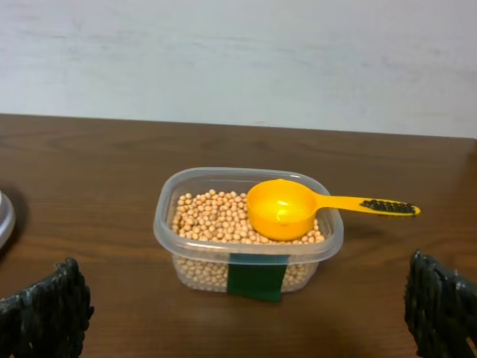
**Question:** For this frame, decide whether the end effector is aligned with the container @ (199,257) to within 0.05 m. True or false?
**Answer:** false

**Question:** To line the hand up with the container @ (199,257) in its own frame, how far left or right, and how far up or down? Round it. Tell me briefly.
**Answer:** Shift 0.03 m left and 0.08 m down.

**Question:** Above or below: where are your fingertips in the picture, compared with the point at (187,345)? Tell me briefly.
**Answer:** The fingertips appear above the point at (187,345) in the picture.

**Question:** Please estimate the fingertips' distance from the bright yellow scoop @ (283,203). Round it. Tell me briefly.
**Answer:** Close to 0.22 m.

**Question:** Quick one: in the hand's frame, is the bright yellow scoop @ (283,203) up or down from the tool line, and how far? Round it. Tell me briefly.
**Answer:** Move 0.08 m down.

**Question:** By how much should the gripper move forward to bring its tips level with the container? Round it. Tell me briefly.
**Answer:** Something like 0.12 m.

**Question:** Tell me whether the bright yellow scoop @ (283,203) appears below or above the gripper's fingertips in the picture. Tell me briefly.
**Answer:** The bright yellow scoop @ (283,203) appears above the gripper's fingertips in the picture.

